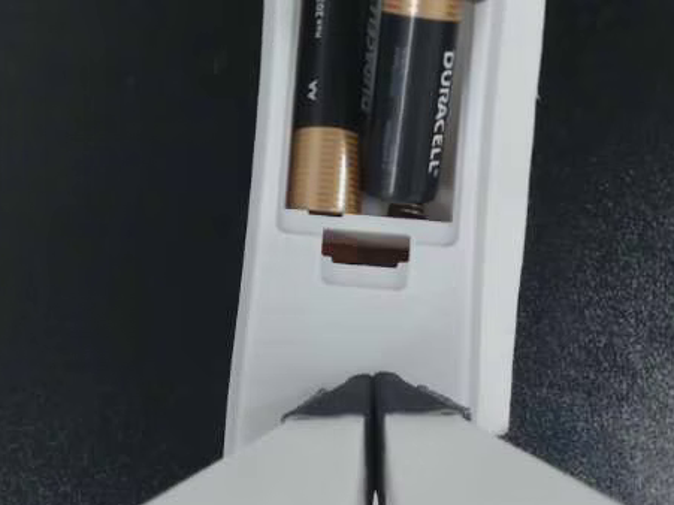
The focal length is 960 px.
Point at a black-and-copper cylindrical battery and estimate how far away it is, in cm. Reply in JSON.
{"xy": [325, 148], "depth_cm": 17.4}
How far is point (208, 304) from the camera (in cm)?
19.1
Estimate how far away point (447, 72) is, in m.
0.17
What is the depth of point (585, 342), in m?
0.19
